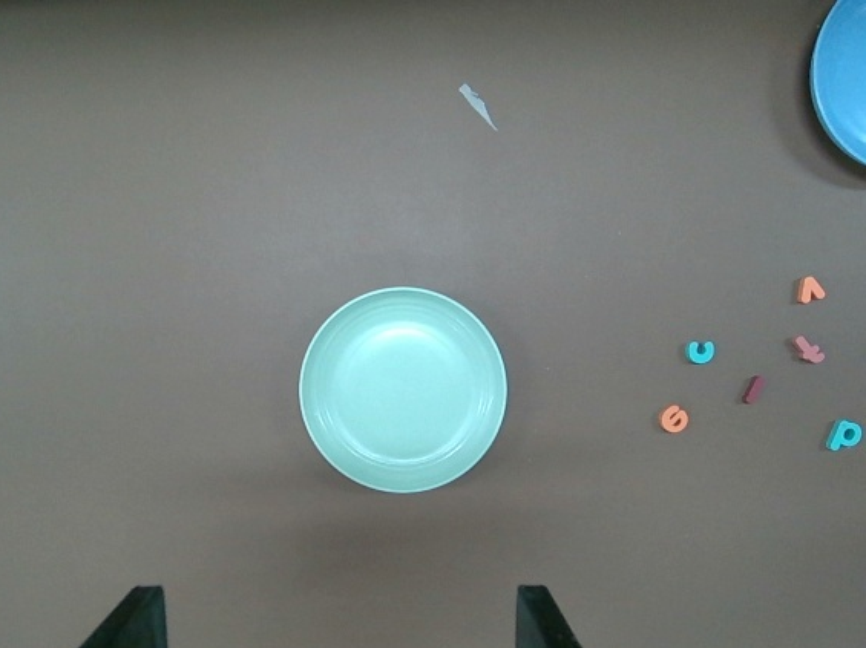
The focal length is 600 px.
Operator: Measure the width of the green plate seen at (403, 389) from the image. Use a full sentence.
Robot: From the image, the width of the green plate seen at (403, 389) is estimated at 7.7 inches.
